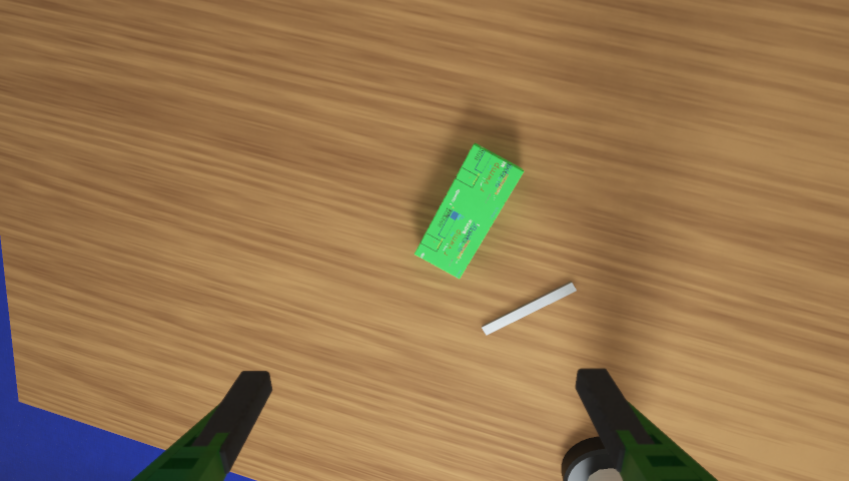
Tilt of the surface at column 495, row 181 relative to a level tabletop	0 deg
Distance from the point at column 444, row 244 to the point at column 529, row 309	10.8 cm
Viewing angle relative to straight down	18 deg
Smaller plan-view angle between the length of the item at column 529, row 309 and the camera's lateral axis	33 deg
